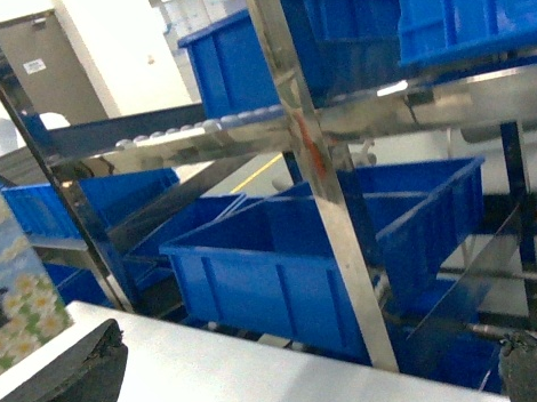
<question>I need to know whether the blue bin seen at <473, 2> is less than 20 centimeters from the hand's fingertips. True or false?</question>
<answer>false</answer>
